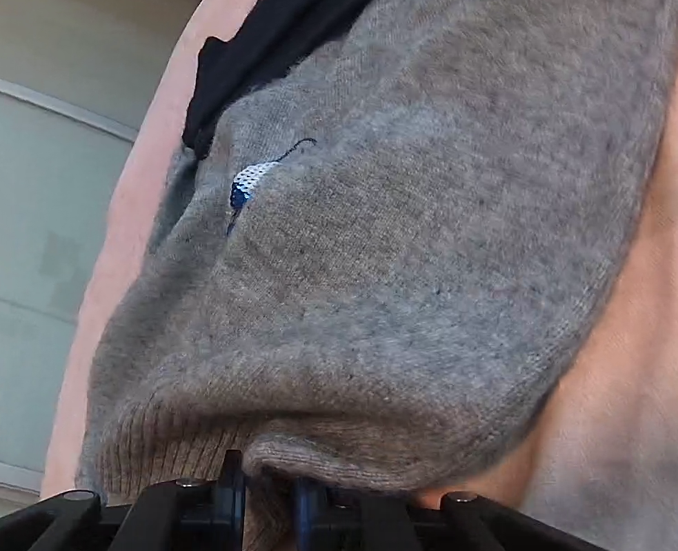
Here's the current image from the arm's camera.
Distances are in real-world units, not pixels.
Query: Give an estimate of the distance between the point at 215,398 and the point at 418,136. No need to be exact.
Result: 0.10 metres
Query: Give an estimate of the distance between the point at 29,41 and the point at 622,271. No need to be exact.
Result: 1.31 metres
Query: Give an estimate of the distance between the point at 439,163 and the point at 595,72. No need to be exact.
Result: 0.05 metres
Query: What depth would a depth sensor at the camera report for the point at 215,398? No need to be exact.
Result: 0.14 metres
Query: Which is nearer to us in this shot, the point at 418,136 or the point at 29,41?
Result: the point at 418,136
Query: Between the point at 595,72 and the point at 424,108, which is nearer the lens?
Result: the point at 595,72
